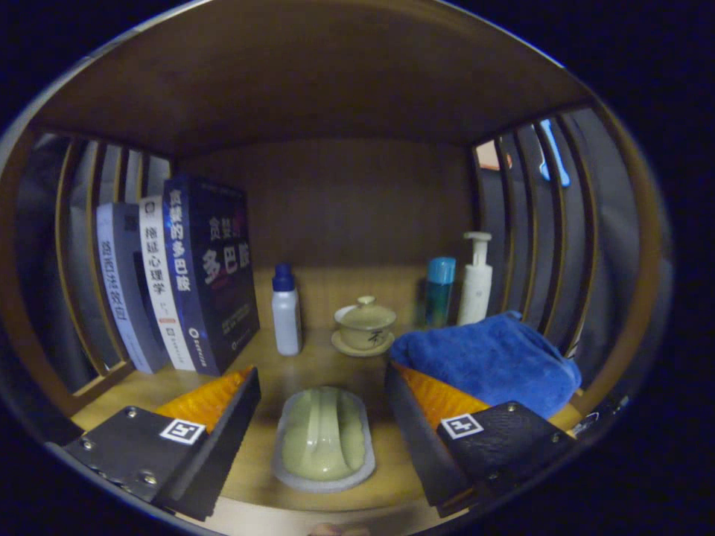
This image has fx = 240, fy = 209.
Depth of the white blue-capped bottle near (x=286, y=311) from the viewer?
284 millimetres
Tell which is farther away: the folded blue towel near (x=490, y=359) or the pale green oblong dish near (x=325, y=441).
the folded blue towel
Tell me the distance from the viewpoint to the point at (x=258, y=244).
365 millimetres
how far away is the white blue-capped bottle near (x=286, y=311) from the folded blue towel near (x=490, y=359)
241 millimetres
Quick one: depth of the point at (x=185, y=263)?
203 millimetres
